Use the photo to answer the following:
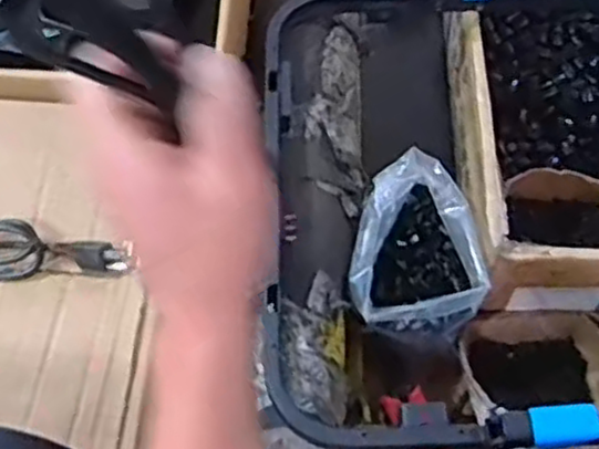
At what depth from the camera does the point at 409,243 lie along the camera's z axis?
2.909ft

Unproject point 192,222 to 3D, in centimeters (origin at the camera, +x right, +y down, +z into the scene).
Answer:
(-5.0, -0.2, 37.8)

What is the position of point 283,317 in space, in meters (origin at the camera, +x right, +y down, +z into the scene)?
(-0.012, 0.083, 0.740)

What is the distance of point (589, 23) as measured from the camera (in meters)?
1.065

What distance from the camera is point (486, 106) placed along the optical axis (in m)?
0.850

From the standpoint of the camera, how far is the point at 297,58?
33.48 inches

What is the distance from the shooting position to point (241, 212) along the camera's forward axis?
0.388m

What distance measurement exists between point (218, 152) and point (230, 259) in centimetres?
5.2

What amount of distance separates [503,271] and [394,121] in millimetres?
297

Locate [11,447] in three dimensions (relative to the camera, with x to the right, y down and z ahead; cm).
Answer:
(-18.5, 14.2, 54.3)

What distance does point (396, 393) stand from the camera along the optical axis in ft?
3.009

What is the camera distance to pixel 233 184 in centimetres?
38.2

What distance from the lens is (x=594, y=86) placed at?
1031 millimetres

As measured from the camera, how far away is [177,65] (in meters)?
0.367

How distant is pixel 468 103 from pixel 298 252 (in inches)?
11.07
